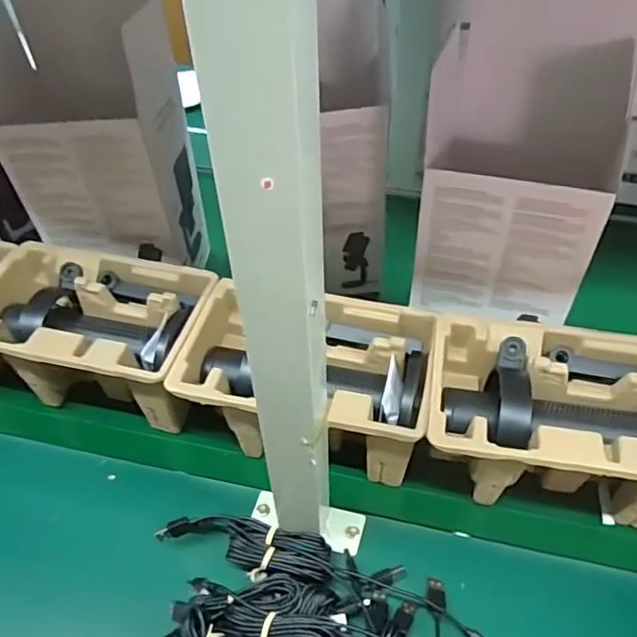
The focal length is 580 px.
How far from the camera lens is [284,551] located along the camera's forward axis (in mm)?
459

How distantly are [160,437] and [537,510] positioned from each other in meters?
0.371

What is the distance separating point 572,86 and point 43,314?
52.4 cm

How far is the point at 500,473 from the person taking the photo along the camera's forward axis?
1.578ft

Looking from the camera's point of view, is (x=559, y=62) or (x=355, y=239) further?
(x=355, y=239)

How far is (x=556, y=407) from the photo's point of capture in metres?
0.510

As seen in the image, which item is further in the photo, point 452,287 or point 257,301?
point 452,287

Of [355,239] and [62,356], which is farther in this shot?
[355,239]

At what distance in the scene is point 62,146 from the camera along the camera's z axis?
0.567 m

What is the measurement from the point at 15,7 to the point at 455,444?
1.887 feet

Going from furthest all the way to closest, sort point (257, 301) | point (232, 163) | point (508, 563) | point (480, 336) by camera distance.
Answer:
point (480, 336) > point (508, 563) > point (257, 301) > point (232, 163)

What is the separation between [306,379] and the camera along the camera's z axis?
32.9 cm

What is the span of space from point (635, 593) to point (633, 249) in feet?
1.839

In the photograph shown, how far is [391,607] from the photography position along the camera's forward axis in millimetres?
443

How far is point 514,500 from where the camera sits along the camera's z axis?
21.19 inches

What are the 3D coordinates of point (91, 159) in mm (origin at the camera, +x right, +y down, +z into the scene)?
(-215, -146, 574)

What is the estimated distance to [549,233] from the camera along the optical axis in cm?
50.3

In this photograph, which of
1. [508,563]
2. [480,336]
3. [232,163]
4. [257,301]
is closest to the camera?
[232,163]

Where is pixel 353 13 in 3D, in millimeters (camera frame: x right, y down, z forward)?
(36, -298, 624)

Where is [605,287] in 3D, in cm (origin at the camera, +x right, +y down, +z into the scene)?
(44.8, -4.2, 92.2)

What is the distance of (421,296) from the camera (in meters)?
0.587

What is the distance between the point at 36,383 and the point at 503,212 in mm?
460

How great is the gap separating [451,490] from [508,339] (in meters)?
0.155
